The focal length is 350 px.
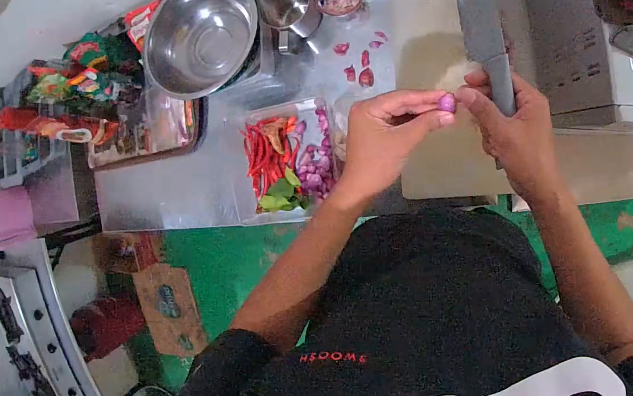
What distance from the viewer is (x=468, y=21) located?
0.961ft

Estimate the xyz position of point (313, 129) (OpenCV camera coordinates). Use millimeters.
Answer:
(-8, -130, 661)

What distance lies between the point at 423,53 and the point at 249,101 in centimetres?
35.6

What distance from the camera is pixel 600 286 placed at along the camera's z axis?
10.70 inches

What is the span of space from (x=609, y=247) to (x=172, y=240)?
2013 millimetres

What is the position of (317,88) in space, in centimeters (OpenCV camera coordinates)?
(-0.4, -20.9, 65.5)

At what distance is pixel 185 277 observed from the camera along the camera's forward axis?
1.649 meters

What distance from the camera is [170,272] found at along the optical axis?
65.70 inches

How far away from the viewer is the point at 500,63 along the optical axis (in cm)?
29.0

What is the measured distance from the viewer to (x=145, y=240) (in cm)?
160.1

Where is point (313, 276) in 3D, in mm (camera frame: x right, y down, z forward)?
(-5, 88, 390)

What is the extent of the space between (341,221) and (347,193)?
0.105 ft

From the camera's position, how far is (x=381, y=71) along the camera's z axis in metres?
0.626

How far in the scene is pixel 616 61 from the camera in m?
0.282

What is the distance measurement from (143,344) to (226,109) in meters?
1.986

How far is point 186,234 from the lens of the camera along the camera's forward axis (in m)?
1.560
